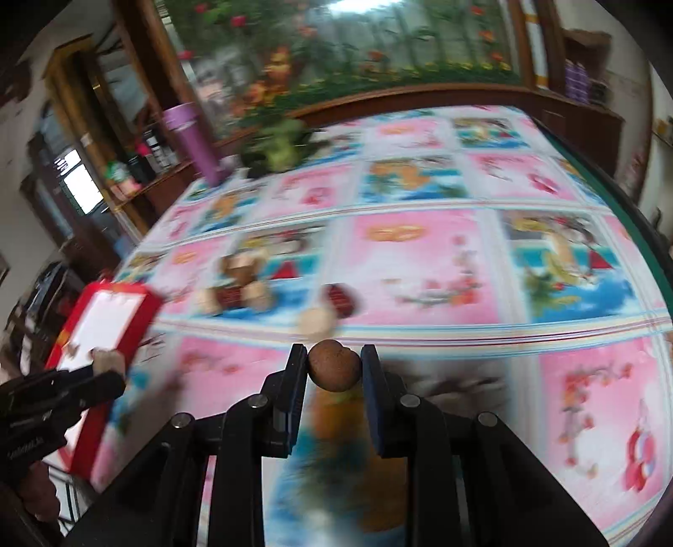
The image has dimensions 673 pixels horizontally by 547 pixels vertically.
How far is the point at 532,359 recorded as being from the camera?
11.7 cm

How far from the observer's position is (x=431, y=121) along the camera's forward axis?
1.272ft

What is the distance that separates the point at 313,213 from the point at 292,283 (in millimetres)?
104

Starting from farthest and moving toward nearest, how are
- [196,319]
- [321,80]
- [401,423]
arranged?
[321,80]
[196,319]
[401,423]

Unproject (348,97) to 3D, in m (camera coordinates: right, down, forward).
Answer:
(0.071, -0.880, 0.989)

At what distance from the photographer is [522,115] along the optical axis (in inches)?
12.60

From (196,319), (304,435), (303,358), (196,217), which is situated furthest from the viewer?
(196,217)

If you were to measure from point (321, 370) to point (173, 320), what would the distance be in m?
0.213

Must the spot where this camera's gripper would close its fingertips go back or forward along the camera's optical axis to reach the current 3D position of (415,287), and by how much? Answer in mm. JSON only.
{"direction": "forward", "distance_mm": 52}

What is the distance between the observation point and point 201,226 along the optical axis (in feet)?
1.254

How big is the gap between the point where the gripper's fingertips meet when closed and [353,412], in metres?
0.038

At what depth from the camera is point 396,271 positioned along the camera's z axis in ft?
0.644

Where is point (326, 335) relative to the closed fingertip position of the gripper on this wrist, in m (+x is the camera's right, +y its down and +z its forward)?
(-0.006, -0.002, 0.041)

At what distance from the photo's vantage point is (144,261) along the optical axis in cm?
38.0

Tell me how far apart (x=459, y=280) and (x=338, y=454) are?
0.141 metres

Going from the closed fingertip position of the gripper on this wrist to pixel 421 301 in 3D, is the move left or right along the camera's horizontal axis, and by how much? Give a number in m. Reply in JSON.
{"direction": "right", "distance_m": 0.059}

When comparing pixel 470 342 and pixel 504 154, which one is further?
pixel 504 154

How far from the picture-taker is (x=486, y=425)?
0.061m

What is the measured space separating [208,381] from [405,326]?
6.05 inches

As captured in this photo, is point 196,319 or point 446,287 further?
point 196,319

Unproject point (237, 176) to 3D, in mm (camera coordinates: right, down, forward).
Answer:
(-208, -234, 503)

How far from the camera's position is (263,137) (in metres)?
0.371

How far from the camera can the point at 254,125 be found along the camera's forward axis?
1167 millimetres

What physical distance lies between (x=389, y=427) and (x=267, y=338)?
5.40 inches

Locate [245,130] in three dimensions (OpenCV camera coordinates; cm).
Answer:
(-47.3, -83.1, 116.3)

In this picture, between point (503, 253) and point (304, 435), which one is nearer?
point (304, 435)

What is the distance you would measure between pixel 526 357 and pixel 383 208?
0.194m
